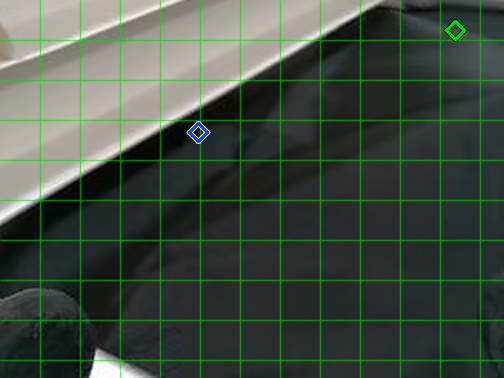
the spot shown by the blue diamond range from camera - 305 mm
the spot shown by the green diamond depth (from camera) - 456 mm
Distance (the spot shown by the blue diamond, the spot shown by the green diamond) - 234 mm
